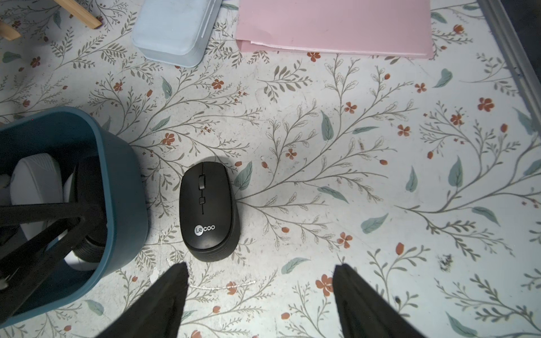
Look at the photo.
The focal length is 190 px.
| the black mouse seen at (87, 180) side-to-side offset from the fingertips | left by 0.176 m |
| the black mouse seen at (87, 180) forward offset from the gripper tips along the gripper's axis | 0.099 m |
| remaining TCP advance to the teal storage box seen at (122, 191) | 0.086 m |
| the teal storage box seen at (122, 191) lateral displacement from the fingertips | left by 0.132 m |
